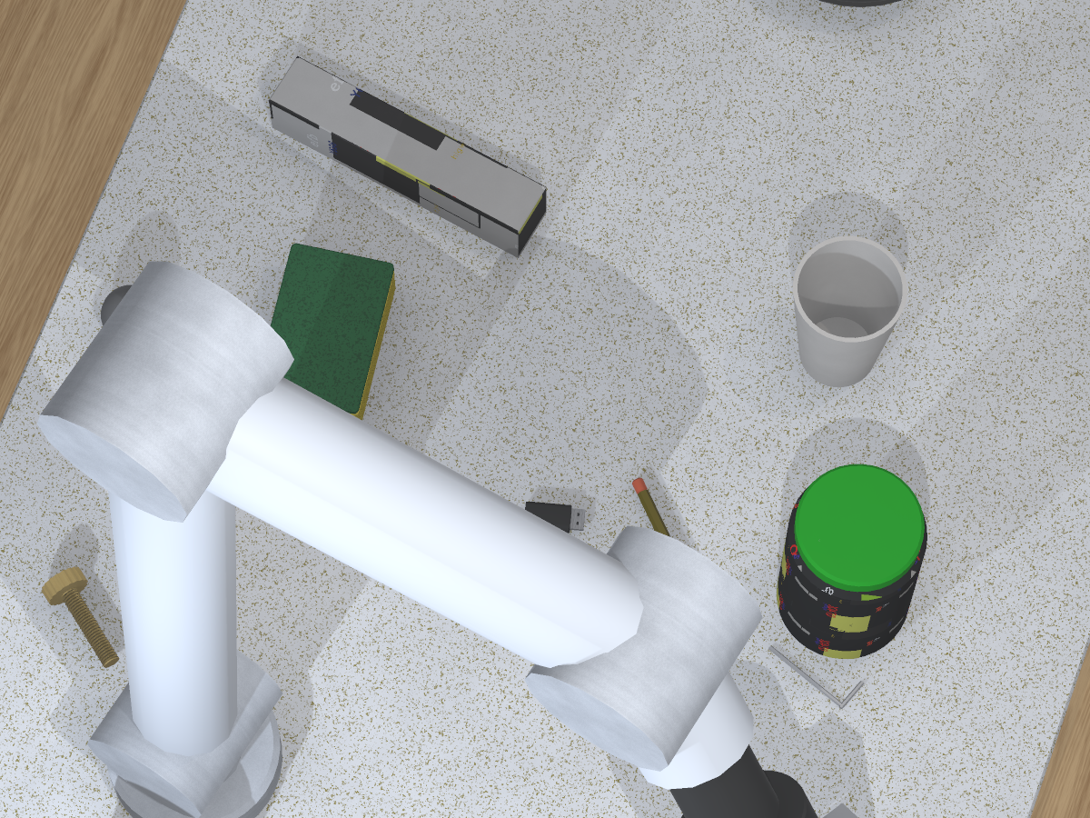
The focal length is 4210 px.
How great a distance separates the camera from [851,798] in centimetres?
269.6

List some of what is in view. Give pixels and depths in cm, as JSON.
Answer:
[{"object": "cup", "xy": [846, 307], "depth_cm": 279.2}, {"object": "plug", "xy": [559, 514], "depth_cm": 275.0}]

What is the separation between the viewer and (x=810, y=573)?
8.553 ft

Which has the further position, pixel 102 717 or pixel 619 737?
pixel 102 717

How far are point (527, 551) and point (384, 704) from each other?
2.216 ft

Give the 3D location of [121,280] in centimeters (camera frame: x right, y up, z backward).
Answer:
(-28.4, 8.6, -281.6)

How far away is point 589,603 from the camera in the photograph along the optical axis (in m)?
2.075

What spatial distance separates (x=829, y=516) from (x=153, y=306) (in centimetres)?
73.7

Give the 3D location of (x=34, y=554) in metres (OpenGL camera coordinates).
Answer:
(-0.333, -0.095, -2.750)

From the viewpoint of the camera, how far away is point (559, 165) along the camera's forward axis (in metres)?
2.847

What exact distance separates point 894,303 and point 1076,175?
0.662ft

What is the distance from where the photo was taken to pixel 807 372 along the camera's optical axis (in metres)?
2.796

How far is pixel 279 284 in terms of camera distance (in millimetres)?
2816

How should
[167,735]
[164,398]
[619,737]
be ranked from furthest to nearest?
[167,735] → [619,737] → [164,398]

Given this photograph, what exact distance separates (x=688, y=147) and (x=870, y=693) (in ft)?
1.313

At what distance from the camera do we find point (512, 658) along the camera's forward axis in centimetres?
272.7

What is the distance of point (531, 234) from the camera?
2.824 meters

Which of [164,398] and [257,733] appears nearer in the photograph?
[164,398]
